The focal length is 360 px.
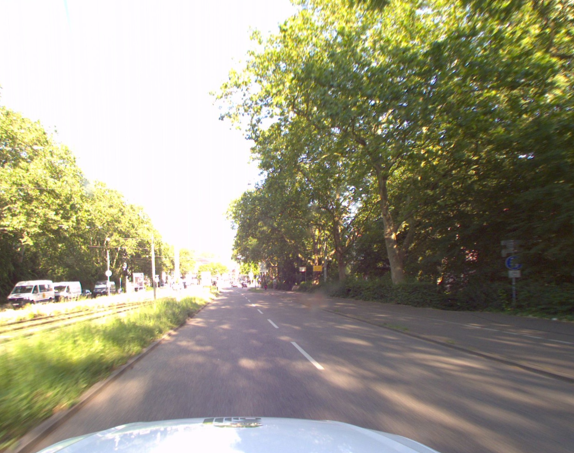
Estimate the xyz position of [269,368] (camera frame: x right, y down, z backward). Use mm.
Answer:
(-341, 2471, -6074)

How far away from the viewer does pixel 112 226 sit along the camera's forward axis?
6238 centimetres

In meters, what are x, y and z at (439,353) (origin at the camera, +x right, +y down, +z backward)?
(3.18, 2.72, -7.98)

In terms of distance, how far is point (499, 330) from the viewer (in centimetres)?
1055

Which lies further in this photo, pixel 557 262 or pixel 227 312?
pixel 227 312

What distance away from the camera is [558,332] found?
10.1m

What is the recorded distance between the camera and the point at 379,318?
47.3ft

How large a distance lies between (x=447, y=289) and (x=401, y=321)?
13.8 meters

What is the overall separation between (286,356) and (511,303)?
1392cm

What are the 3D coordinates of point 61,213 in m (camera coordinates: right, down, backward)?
(-19.91, -1.29, -28.95)

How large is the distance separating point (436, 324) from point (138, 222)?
71.9 m

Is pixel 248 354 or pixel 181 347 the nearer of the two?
pixel 248 354

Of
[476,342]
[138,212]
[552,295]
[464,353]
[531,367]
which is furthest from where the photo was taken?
[138,212]

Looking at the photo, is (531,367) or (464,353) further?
(464,353)

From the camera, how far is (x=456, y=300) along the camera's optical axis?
22.2 meters

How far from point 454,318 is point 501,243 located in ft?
20.0

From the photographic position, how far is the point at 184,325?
483 inches

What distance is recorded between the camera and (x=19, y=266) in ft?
121

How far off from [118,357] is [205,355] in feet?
6.15

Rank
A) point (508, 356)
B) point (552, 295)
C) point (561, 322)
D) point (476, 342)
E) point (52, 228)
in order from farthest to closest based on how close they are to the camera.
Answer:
point (52, 228), point (552, 295), point (561, 322), point (476, 342), point (508, 356)

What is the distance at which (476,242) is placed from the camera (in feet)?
60.2

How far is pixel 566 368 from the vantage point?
6466mm

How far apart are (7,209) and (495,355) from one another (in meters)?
37.0
